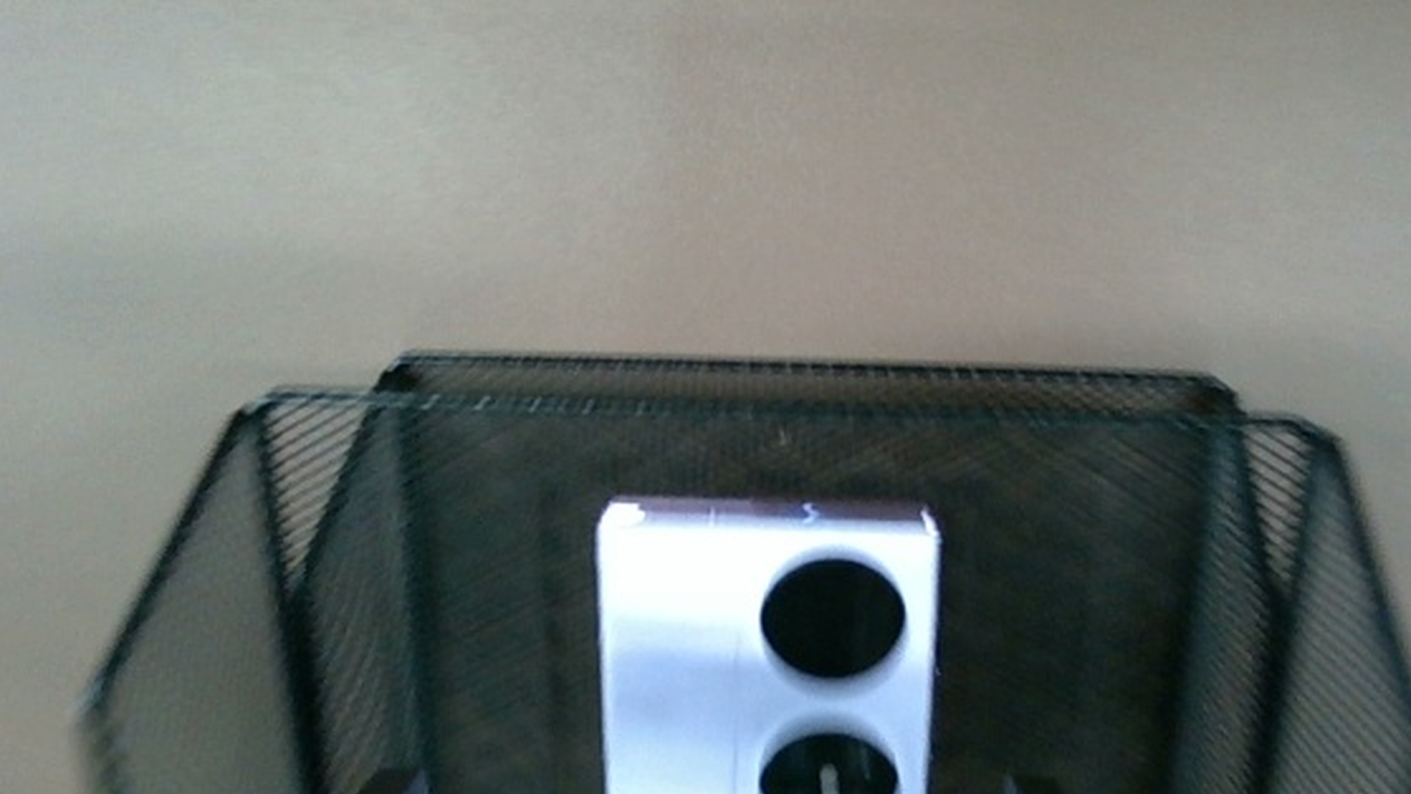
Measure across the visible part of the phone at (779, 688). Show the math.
Physical span ≈ 7.5 cm
Edges: (601, 684), (934, 693)
Apparent span = √((934 - 601)² + (693 - 684)²) = 333 px
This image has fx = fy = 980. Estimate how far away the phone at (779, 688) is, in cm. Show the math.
Depth = focal length · physical span / apparent span = 980 · 7.5 / 333 = 22.1 cm
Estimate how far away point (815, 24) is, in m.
0.272
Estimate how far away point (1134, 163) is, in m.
0.276
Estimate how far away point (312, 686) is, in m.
0.249
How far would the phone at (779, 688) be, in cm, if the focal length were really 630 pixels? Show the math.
Depth = focal length · physical span / apparent span = 630 · 7.5 / 333 = 14.2 cm
